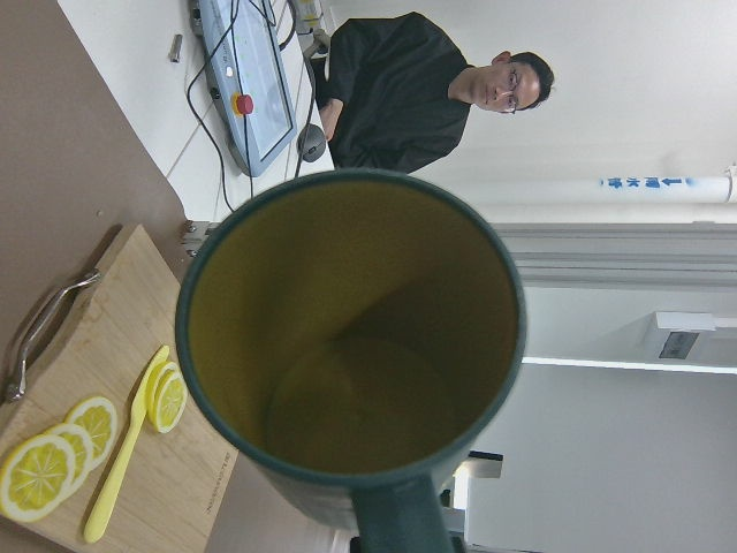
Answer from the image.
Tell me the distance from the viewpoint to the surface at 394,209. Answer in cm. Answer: The camera is 14.1 centimetres from the surface at 394,209.
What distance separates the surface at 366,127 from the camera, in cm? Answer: It's roughly 180.8 centimetres from the lens.
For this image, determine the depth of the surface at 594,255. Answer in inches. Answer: 18.4 inches or so.
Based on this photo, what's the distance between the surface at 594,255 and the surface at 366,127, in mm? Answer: Straight line: 1442 millimetres.
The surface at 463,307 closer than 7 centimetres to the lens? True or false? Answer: false
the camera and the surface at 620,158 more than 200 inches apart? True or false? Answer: false
